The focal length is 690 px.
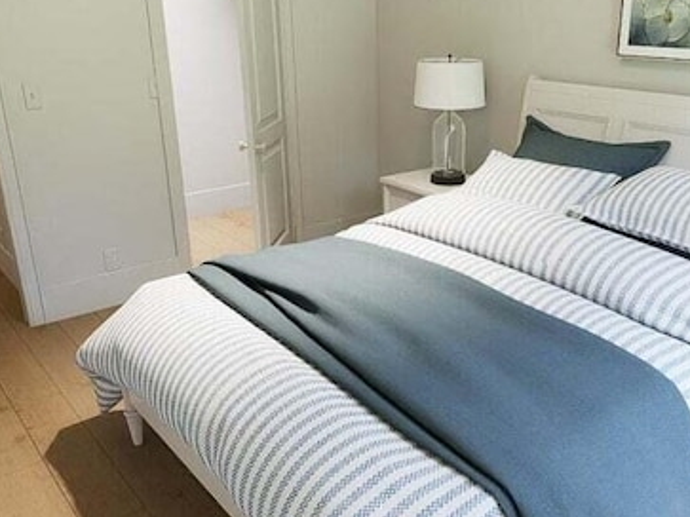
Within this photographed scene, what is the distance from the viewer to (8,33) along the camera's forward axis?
3.17 m

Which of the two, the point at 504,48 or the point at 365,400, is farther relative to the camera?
the point at 504,48

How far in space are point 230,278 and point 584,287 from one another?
1.14 metres

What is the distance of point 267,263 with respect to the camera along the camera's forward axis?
2.35 m

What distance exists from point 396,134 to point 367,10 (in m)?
0.75

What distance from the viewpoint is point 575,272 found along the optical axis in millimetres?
2050

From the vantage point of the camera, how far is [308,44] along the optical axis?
4002 mm

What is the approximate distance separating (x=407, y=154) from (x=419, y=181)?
2.42 ft

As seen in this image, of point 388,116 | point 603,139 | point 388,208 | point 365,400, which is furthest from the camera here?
point 388,116

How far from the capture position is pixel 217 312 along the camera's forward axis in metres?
2.12

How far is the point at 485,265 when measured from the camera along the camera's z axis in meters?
2.24

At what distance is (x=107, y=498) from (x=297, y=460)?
1132 mm

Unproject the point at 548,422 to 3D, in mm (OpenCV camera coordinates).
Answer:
(434, 350, 1441)

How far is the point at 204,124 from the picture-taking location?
16.8 feet

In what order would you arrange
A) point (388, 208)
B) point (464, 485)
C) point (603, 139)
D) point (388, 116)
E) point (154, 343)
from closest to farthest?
point (464, 485) < point (154, 343) < point (603, 139) < point (388, 208) < point (388, 116)

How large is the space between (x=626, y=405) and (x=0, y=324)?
3093 mm

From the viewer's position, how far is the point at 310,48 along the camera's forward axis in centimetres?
402

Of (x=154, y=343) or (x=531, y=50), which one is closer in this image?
(x=154, y=343)

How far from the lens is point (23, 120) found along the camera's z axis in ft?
10.8

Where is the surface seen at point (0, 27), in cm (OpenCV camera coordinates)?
(-147, -100, 315)

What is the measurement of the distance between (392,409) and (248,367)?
415 millimetres

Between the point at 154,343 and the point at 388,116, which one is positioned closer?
the point at 154,343

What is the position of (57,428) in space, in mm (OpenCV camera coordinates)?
(-1065, 637, 2709)
